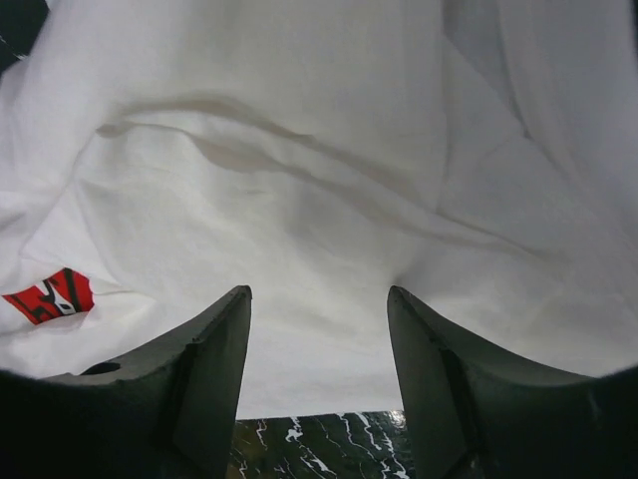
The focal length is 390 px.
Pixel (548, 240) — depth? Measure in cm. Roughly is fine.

14 cm

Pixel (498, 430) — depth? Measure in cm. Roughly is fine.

6 cm

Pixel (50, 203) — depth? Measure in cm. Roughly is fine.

20 cm

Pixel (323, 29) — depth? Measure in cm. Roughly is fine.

12 cm

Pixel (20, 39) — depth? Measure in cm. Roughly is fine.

17 cm

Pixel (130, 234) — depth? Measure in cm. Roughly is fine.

18 cm

